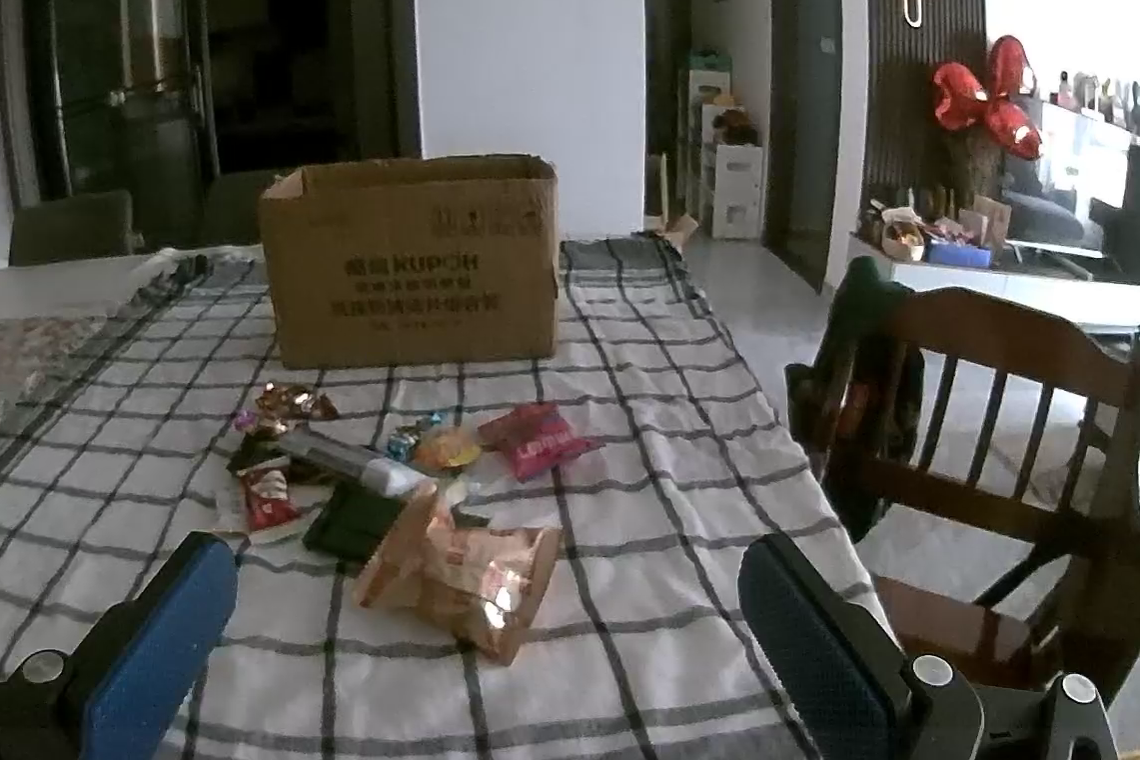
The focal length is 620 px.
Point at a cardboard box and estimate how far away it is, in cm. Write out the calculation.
Location: (414, 263)
Edges: (267, 268), (558, 255)
Apparent size = sqrt((558 - 267)**2 + (268 - 255)**2) = 291 px
Real size ~ 23.1 cm
Depth = focal length * real size / apparent size = 620 * 23.1 / 291 = 49.2 cm
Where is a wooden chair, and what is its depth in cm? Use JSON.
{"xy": [1012, 338], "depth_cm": 42.3}
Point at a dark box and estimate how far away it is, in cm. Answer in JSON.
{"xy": [360, 518], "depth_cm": 31.9}
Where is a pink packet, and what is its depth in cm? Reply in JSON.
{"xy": [536, 439], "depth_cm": 36.5}
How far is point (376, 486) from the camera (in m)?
0.336
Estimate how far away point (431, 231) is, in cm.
45.9
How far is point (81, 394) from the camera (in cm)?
48.1
